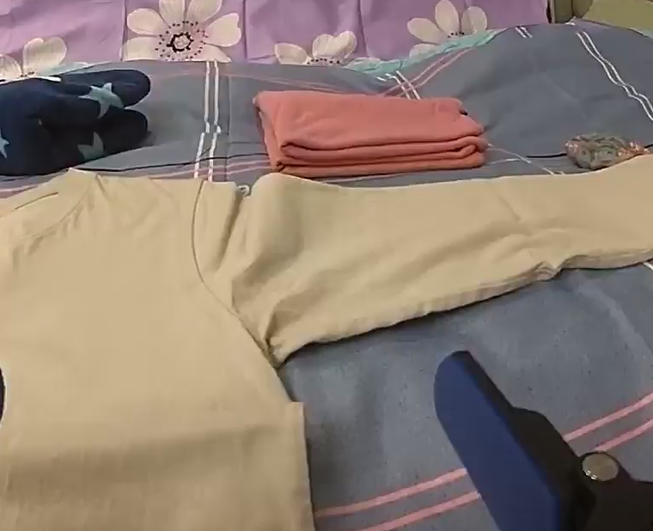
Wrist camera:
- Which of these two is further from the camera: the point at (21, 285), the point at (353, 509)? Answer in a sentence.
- That would be the point at (21, 285).
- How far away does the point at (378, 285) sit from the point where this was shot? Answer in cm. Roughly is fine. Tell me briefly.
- Roughly 34 cm.
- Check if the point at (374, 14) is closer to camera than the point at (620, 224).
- No
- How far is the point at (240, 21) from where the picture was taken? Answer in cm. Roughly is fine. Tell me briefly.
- Approximately 98 cm.
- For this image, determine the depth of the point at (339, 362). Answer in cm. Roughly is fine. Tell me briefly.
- Roughly 29 cm from the viewpoint.
